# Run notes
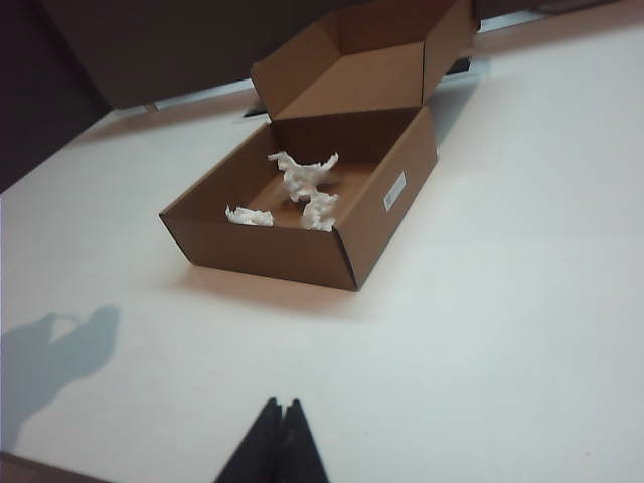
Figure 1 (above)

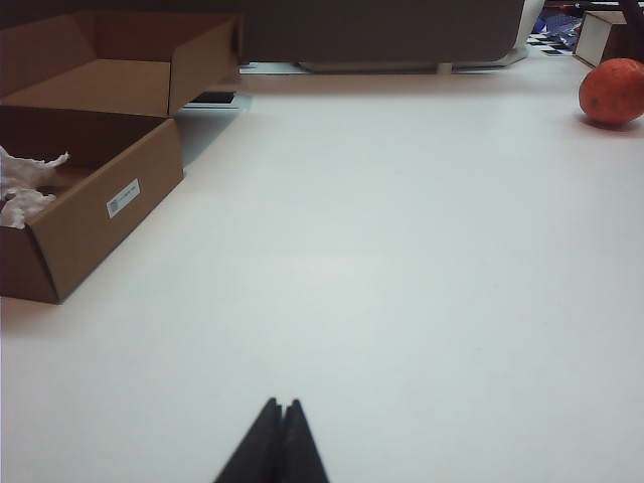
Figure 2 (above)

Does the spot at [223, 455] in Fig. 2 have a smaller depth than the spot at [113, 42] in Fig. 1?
Yes.
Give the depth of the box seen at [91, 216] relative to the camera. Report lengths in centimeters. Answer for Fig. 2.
About 32.1 cm.
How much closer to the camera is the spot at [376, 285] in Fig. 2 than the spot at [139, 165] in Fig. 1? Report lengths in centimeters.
43.6 cm.
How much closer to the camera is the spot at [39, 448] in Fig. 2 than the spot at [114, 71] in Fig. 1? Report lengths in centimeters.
73.7 cm.
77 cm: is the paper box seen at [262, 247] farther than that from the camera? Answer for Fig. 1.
No.
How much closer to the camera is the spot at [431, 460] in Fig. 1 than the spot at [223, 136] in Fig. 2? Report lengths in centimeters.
29.3 cm.
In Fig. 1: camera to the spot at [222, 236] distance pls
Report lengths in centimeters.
About 40.1 cm.
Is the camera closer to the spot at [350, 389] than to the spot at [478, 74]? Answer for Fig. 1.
Yes.
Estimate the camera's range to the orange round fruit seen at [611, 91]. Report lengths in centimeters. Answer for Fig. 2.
About 52.4 cm.
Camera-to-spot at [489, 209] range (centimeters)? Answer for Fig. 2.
About 40.1 cm.
